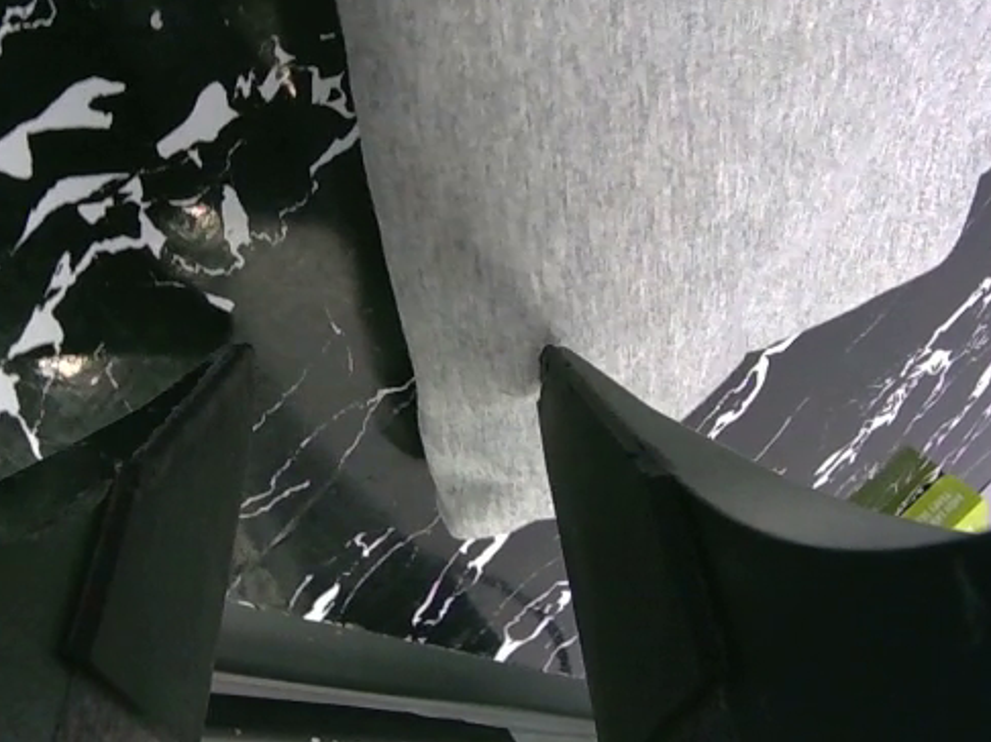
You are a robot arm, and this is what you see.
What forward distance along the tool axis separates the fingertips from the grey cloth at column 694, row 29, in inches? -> 1.4 inches
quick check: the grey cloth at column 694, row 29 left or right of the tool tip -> Right
